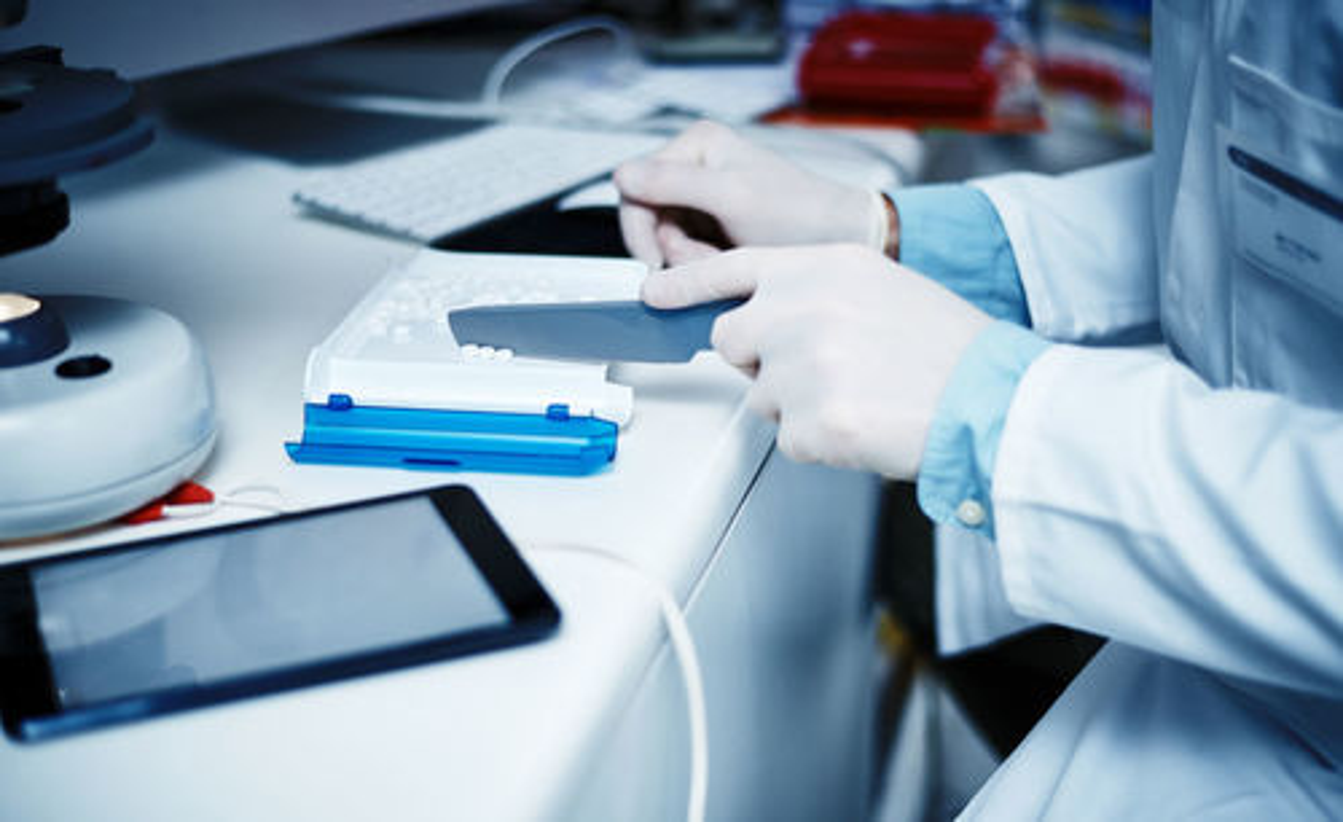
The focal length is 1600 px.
the blue and white device at pixel x=457, y=382 measured width (millimetres) = 127
the tablet screen at pixel x=256, y=603 real-world length (millimetres) = 163
Euclidean distance the lab coat sleeve at pixel x=1083, y=251 to the blue and white device at pixel x=457, y=382 (millimetres) = 414
